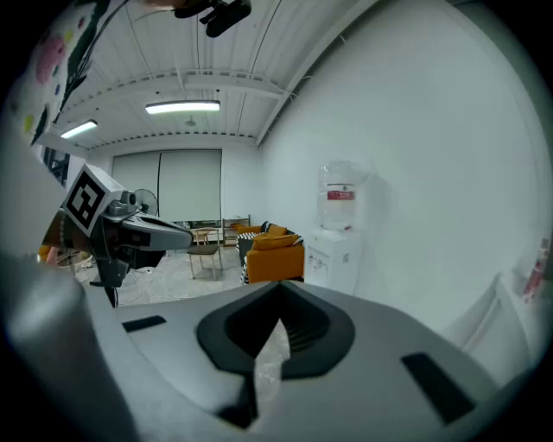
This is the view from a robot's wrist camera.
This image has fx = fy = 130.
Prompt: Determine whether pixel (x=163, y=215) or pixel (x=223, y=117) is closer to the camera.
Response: It's pixel (x=223, y=117).

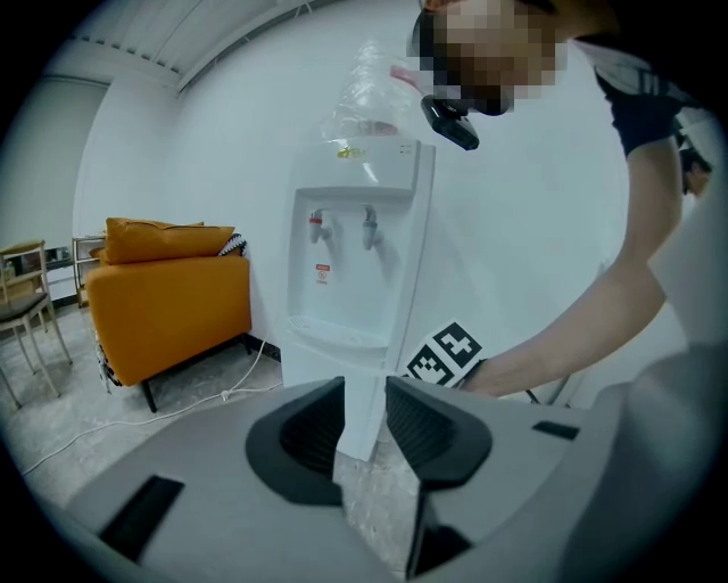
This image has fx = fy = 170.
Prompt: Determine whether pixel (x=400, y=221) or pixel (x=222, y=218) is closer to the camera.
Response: It's pixel (x=400, y=221).

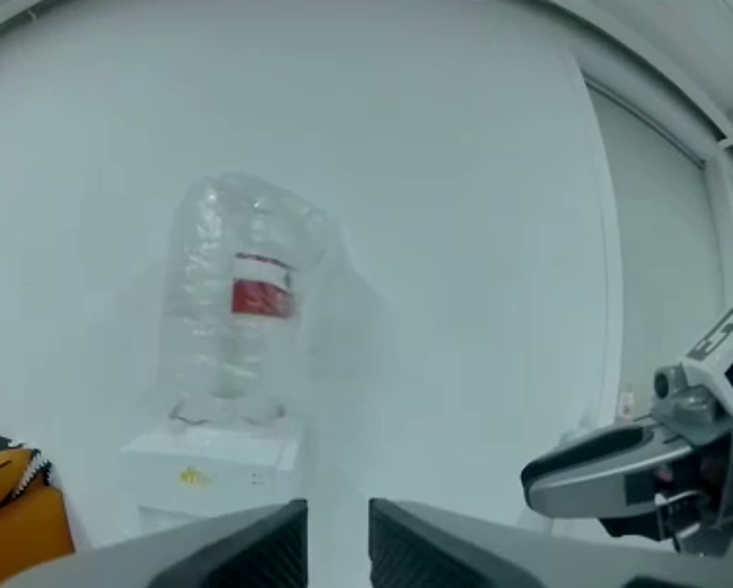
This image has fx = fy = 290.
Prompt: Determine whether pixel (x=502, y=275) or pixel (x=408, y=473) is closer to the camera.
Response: It's pixel (x=408, y=473).

